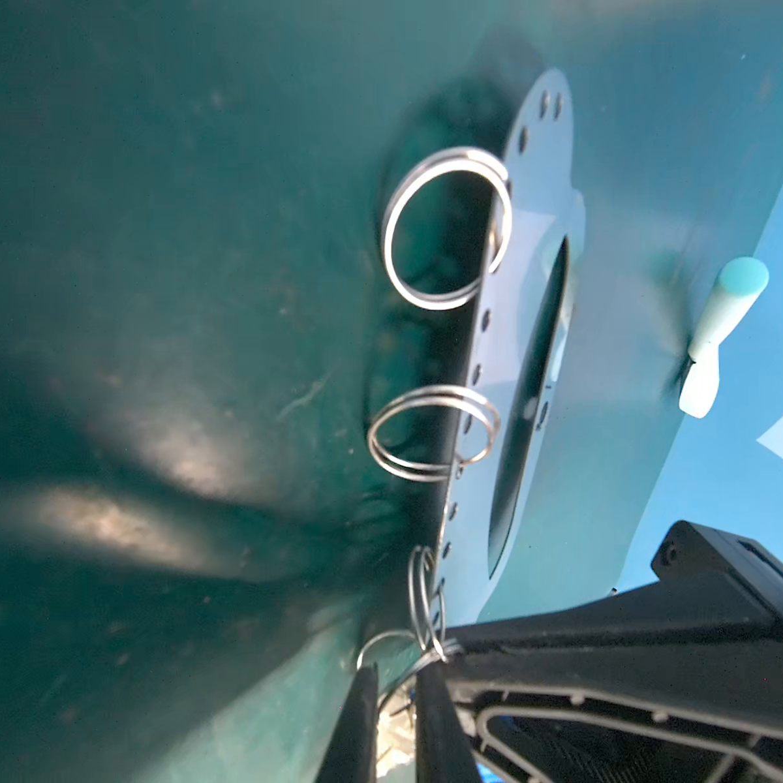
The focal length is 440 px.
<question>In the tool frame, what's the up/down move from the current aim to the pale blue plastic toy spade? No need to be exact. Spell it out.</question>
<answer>up by nine millimetres</answer>
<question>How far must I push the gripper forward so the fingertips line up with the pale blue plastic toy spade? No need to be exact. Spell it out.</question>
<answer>two hundred thirty-seven millimetres</answer>
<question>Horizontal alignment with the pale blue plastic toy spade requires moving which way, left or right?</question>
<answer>right</answer>
